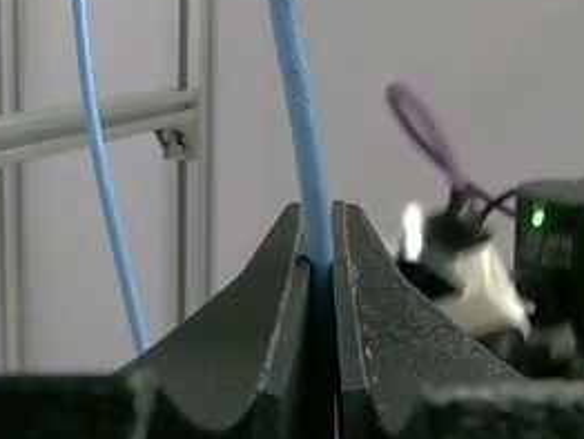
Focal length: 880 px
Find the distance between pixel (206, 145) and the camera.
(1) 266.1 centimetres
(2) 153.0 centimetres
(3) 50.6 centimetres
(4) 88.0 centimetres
4
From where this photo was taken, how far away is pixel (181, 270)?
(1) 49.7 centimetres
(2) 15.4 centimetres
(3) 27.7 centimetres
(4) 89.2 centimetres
4
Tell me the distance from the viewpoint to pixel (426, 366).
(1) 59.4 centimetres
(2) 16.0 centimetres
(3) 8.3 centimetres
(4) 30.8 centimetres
3
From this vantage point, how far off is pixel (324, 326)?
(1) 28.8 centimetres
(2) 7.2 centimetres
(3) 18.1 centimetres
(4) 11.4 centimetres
4
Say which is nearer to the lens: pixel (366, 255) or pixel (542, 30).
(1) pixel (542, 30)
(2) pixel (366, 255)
2
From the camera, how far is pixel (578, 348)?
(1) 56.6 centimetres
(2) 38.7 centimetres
2
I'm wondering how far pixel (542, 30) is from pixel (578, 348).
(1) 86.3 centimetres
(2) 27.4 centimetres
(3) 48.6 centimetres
3
